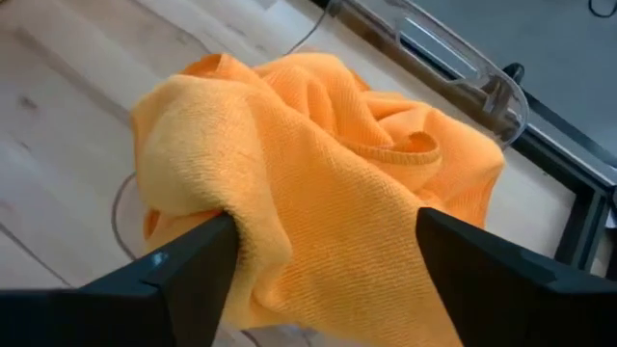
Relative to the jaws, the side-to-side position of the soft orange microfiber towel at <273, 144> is 2.5 cm left.
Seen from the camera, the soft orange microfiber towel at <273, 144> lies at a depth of 13.3 cm.
